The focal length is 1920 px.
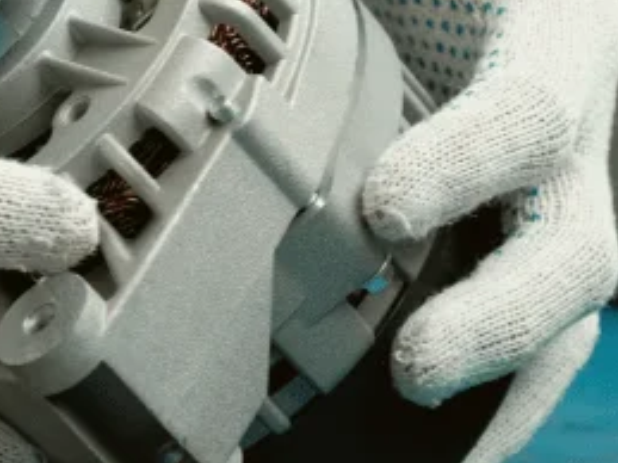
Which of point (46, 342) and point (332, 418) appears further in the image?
point (332, 418)

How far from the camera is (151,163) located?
2.48 ft

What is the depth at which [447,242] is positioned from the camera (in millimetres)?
915

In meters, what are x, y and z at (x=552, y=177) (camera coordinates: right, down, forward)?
(0.12, -0.03, 0.95)

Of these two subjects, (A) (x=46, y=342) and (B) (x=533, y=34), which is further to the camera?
(B) (x=533, y=34)

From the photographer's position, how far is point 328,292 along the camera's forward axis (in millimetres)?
815

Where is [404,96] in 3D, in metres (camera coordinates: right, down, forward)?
(0.04, -0.06, 0.90)

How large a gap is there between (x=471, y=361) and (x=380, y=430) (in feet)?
0.18

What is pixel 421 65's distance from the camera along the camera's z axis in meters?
1.01

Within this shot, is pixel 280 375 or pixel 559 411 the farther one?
pixel 559 411

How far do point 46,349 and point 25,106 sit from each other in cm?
11

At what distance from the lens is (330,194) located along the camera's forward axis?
795 millimetres

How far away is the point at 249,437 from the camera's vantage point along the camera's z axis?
831mm

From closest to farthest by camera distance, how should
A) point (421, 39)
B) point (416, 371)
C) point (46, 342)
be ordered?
point (46, 342) < point (416, 371) < point (421, 39)

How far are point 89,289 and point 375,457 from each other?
0.71ft

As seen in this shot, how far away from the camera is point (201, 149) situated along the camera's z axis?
0.74 metres

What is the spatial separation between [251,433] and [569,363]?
0.24 m

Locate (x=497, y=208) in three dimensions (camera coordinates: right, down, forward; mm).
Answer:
(93, -11, 960)

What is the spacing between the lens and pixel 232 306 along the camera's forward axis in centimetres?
76

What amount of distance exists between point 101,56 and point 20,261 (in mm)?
95

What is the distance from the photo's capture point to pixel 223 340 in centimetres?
76

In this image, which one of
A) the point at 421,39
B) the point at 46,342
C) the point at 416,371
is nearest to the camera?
the point at 46,342

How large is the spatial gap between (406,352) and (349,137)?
10 cm
